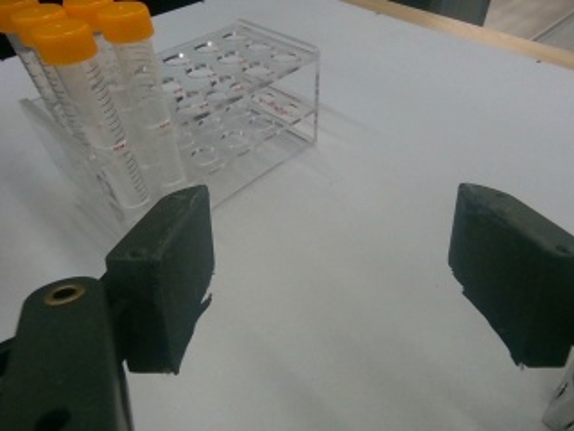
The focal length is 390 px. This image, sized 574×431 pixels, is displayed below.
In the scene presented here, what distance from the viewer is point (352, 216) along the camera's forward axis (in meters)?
0.243

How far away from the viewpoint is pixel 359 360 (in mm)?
179

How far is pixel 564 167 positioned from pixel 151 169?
0.275 metres

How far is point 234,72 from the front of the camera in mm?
237

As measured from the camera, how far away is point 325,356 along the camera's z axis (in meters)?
0.181

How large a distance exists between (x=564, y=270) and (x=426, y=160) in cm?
22.4

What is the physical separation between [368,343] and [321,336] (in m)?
0.022

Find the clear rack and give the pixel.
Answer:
[257,99]

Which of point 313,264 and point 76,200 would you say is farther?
point 76,200

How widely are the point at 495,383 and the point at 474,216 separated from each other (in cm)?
12.1

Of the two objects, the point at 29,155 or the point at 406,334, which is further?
the point at 29,155

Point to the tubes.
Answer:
[95, 99]

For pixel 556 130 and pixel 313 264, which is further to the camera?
pixel 556 130

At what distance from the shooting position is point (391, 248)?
0.733 ft

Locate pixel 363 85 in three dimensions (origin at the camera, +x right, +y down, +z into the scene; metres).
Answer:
(0.071, -0.120, 0.358)

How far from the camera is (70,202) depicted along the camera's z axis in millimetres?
262

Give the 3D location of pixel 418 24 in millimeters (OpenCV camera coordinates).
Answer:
(170, -246, 491)

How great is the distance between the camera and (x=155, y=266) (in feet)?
0.201

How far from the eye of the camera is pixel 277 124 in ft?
0.865
